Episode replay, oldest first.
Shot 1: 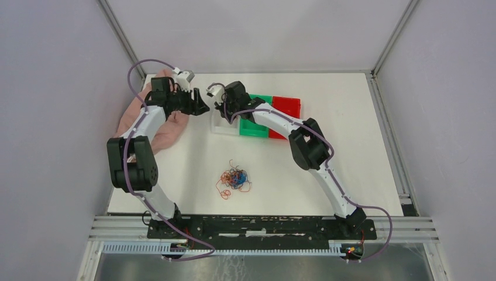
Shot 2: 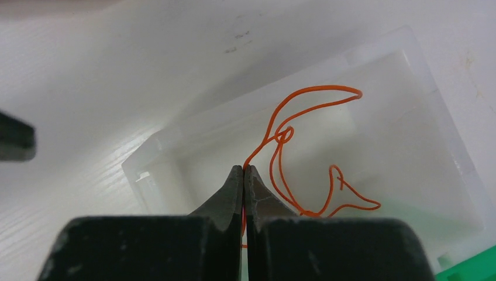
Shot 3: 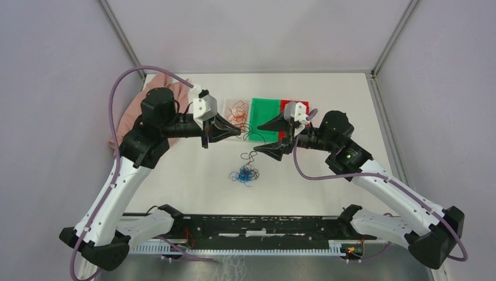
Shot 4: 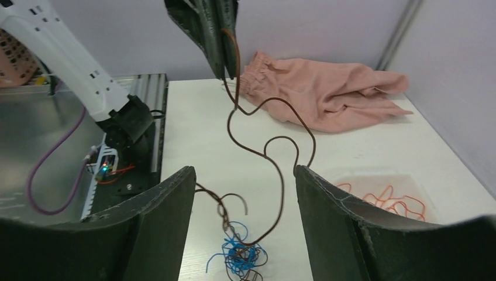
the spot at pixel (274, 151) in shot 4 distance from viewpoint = 59.1 centimeters.
